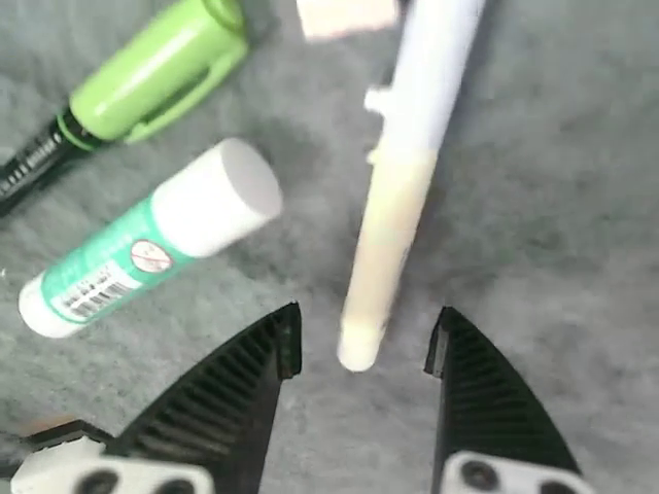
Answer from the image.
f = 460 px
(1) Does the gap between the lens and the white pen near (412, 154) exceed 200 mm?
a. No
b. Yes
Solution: a
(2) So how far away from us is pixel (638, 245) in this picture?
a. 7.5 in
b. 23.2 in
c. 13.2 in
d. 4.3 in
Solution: d
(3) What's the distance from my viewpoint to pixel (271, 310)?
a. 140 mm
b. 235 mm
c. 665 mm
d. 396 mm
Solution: a
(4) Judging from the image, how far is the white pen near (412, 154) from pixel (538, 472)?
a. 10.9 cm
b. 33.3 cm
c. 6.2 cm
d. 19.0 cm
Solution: c
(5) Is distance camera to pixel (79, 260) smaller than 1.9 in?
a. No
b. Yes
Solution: a
